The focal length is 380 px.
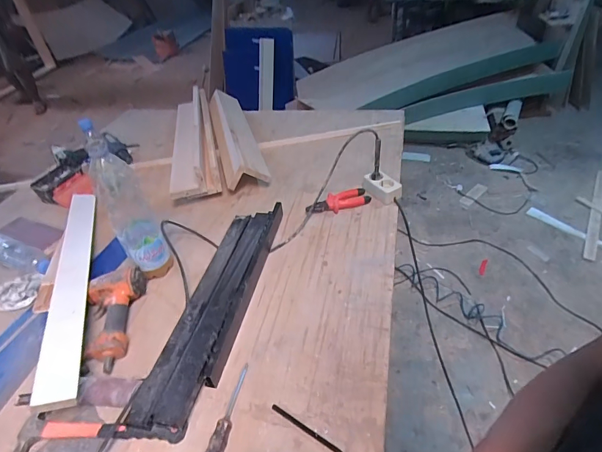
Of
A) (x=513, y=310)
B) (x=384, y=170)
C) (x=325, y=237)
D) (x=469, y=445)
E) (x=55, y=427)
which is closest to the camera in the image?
(x=55, y=427)

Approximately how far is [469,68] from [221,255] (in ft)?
7.44

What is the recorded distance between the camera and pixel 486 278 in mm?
1722

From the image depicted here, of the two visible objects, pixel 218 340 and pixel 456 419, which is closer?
pixel 218 340

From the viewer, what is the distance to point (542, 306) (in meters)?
1.60

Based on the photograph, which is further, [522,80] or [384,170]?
[522,80]

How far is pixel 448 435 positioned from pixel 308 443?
916 millimetres

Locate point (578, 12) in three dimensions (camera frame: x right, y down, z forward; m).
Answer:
(1.506, -1.158, 2.037)

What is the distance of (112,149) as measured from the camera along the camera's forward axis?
1302 millimetres

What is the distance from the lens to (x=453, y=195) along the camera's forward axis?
216.7cm

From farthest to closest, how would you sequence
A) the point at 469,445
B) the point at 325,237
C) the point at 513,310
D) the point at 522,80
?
the point at 522,80
the point at 513,310
the point at 469,445
the point at 325,237

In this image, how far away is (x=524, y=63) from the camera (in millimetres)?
2332

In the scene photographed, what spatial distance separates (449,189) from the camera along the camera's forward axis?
2.22 meters

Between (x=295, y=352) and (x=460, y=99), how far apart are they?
91.29 inches

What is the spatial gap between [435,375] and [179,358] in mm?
1118

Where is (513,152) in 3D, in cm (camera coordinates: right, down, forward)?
(131.0, -45.4, 231.7)

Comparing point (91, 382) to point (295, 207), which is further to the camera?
point (295, 207)

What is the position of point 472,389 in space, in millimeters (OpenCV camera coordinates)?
(634, 605, 1390)

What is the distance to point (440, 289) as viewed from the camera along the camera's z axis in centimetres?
170.6

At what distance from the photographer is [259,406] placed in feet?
2.05

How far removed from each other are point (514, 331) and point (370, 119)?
3.375 ft

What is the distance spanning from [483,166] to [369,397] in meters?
2.07

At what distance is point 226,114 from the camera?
1.32 m
